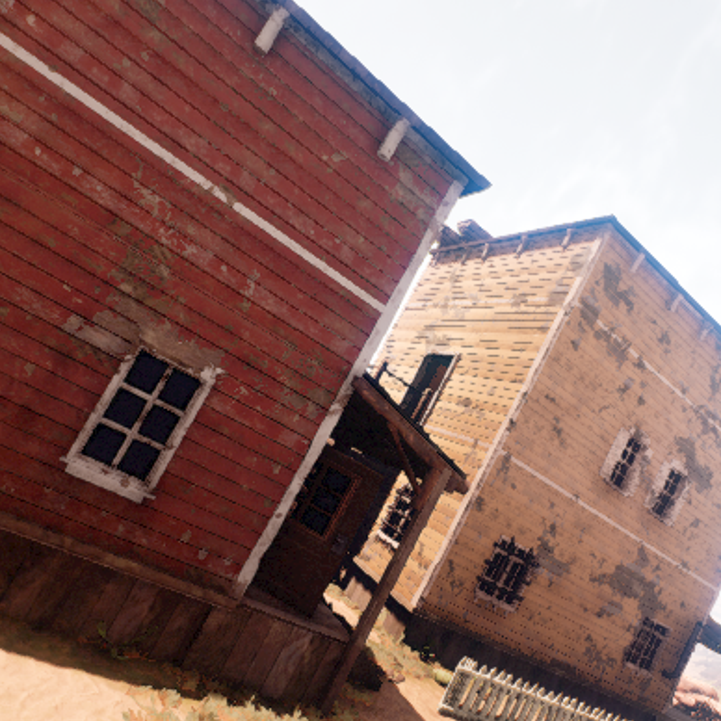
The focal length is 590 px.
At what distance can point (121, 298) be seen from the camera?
635 centimetres

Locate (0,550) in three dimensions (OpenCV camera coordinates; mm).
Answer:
(-3708, 1983, 6077)

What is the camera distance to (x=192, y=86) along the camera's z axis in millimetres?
6540

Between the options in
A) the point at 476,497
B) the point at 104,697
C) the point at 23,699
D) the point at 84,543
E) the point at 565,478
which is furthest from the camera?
the point at 565,478

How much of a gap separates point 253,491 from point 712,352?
14658 millimetres

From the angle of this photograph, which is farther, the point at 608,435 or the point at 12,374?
the point at 608,435

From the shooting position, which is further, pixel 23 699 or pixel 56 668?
pixel 56 668

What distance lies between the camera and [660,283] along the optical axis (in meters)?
15.4

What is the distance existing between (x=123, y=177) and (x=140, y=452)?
11.0 feet

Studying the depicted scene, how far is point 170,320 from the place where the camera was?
6.57 m

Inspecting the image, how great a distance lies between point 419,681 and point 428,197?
9.10m

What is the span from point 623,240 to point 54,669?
47.0 feet

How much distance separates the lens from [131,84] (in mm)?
6283

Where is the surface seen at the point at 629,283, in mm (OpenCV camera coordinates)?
(6719, -1878, 14907)

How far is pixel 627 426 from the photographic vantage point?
1524cm

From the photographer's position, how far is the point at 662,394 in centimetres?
1572

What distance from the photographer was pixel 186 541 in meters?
6.74

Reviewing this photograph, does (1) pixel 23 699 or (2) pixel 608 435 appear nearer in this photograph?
(1) pixel 23 699

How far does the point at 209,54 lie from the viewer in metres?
6.59

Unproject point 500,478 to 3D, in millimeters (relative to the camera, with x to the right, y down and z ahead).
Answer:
(3282, 2779, 13621)

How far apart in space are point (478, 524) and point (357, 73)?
9.94 meters

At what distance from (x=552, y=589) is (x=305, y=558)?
908cm

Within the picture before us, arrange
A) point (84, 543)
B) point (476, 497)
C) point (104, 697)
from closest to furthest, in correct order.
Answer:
point (104, 697) < point (84, 543) < point (476, 497)
